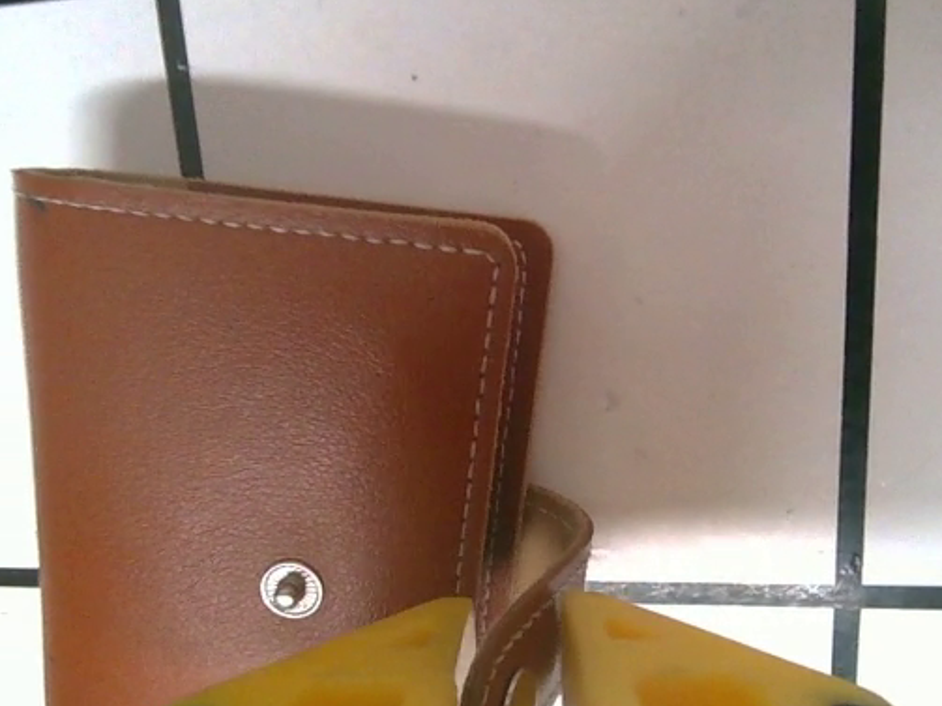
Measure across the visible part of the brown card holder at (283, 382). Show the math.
Physical size ≈ 7.2 cm
Edge pixels: (38, 485), (527, 488)
Size in pixels = √((527 - 38)² + (488 - 485)²) = 489 px
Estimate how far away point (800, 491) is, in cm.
11.2
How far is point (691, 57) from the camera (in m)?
0.101
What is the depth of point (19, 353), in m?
0.127
